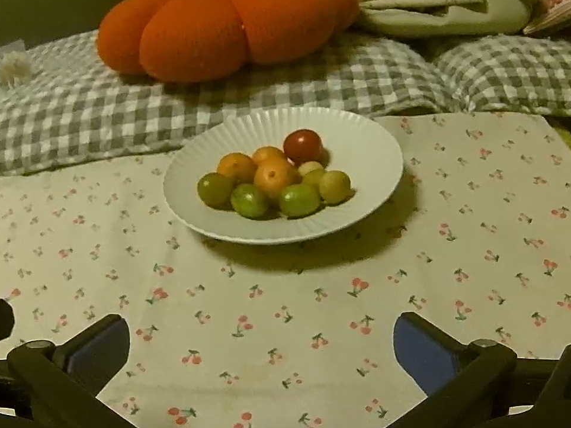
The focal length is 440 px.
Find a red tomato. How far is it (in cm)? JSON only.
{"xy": [302, 147], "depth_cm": 40.8}
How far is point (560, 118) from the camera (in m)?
0.460
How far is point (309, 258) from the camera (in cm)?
34.0
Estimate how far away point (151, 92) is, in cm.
52.3
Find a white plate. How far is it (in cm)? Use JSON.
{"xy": [362, 149], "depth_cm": 40.5}
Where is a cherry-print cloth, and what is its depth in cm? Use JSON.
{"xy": [497, 237], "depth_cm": 32.3}
